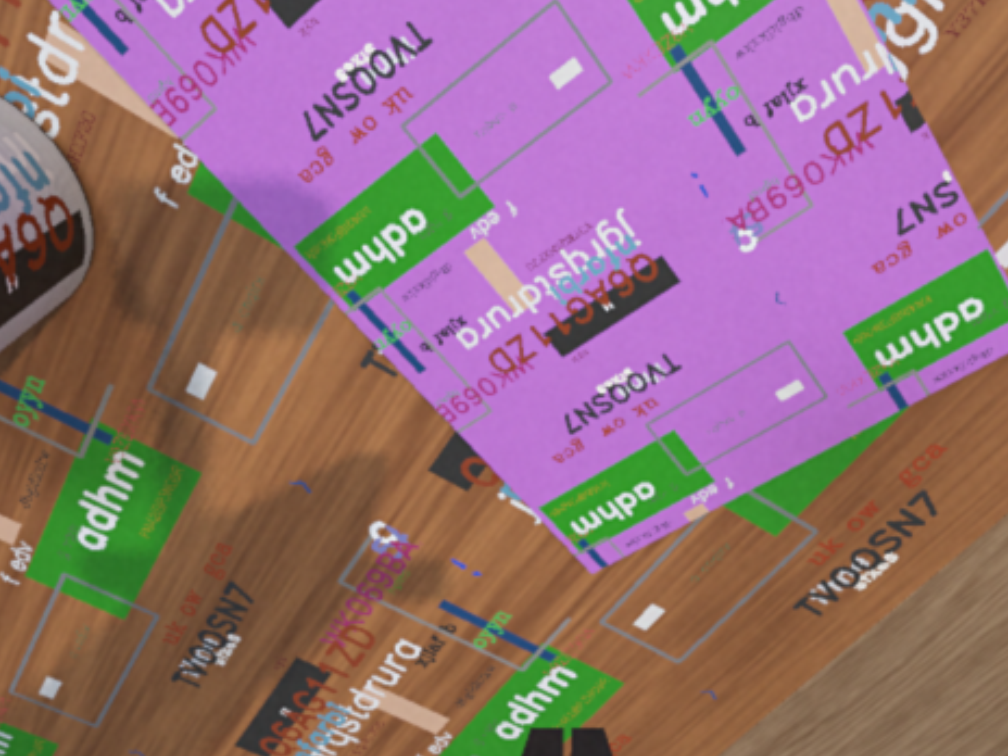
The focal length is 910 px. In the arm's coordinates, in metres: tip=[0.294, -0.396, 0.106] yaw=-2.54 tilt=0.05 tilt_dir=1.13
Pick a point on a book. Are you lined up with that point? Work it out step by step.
Book: at (570, 179)
Where the gripper would land: (602, 239)
Error right in the picture ≈ -0.009 m
Error up in the picture ≈ 0.016 m
Picture right, in the arm's axes = (cos(yaw), sin(yaw)) = (cos(-2.54), sin(-2.54)) = (-0.824, -0.566)
Picture up, in the arm's axes = (-sin(yaw), cos(yaw)) = (0.566, -0.824)
Move = error right * picture right + error up * picture up = -0.009 * (-0.824, -0.566) + 0.016 * (0.566, -0.824) = (0.016, -0.008) m
Goal = tip + move = (0.294, -0.396) + (0.016, -0.008) = (0.310, -0.404) m
Length of the move = sqrt(0.016^2 + (-0.008)^2) = 0.018 m
Lined up (within 0.02 m)? 0.018 < 0.02, so yes
